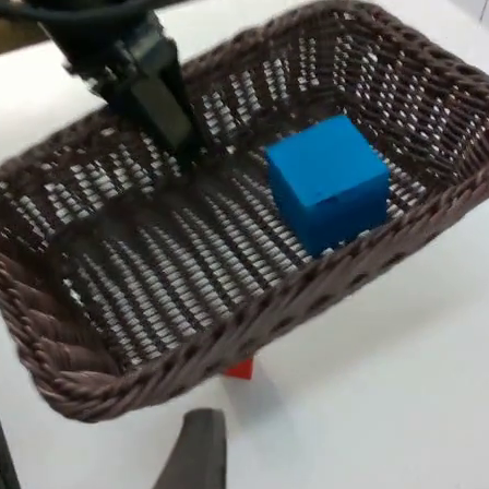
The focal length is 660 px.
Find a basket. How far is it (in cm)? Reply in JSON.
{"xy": [142, 272], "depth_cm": 46.9}
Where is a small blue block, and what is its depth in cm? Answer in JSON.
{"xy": [329, 179], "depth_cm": 40.6}
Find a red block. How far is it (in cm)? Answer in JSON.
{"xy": [243, 372], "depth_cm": 55.6}
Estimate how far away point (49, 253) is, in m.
0.485
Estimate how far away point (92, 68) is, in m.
0.397
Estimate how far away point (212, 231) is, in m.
0.476
